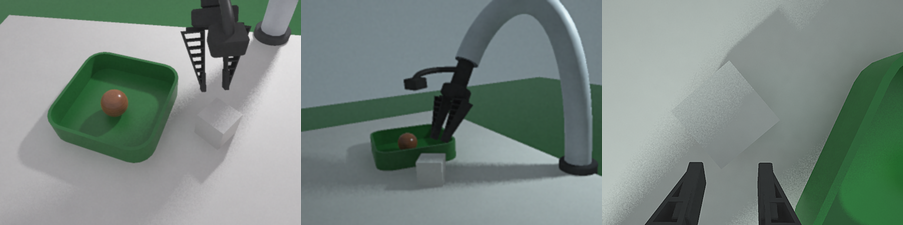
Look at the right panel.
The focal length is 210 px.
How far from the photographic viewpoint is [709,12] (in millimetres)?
213

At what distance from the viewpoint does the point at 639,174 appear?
224mm

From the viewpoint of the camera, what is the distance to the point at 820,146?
0.219m

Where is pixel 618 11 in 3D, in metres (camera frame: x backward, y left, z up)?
(-0.215, 0.135, 0.102)

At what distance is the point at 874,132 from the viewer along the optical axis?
8.43 inches

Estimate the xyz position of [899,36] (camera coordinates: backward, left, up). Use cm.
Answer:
(-21.1, -14.5, 7.5)

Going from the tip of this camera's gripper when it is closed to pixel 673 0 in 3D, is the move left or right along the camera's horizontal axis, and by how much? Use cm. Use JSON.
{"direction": "left", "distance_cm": 6.6}

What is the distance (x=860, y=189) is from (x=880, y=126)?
0.068 m

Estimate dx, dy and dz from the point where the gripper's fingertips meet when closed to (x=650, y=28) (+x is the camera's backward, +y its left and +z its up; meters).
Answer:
(-0.086, 0.090, 0.122)

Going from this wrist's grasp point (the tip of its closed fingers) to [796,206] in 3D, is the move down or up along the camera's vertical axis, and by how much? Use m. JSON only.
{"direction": "down", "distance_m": 0.061}

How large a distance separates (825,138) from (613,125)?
8.61 inches

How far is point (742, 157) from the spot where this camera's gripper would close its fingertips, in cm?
9.2

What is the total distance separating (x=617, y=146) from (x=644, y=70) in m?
0.085

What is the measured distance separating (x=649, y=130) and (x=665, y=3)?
0.425ft

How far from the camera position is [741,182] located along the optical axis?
22.2 cm

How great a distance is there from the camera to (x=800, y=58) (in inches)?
8.44

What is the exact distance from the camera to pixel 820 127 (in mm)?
218

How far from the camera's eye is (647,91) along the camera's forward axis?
21.9 centimetres

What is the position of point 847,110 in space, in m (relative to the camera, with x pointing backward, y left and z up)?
(-0.201, -0.089, 0.002)

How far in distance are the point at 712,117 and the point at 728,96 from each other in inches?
0.79

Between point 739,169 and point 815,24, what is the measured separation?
16.6cm

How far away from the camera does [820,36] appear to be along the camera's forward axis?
21.3cm
